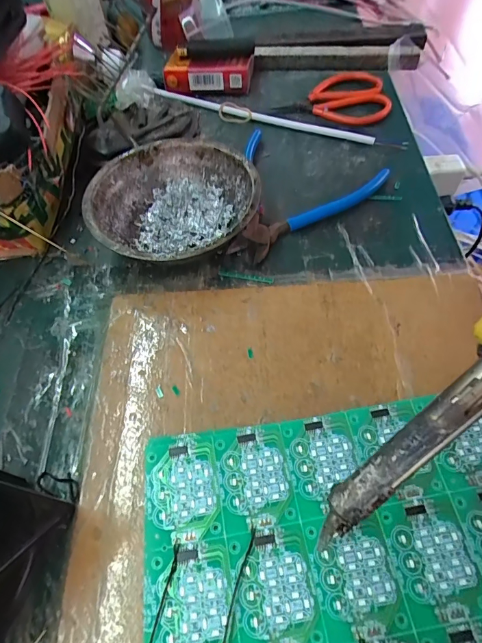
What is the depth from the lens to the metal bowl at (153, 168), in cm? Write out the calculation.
Edge pixels: (82, 200), (260, 200)
True size across the view ≈ 13.7 cm
Apparent size = 260 − 82 = 178 px
Focal length ≈ 400 px
Distance = focal length × true size / apparent size = 400 × 13.7 / 178 = 30.8 cm
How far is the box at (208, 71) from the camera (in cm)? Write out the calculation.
Edge pixels: (163, 69), (252, 76)
True size across the view ≈ 9.3 cm
Apparent size = √((252 − 163)² + (76 − 69)²) = 89 px
Distance = focal length × true size / apparent size = 400 × 9.3 / 89 = 41.8 cm
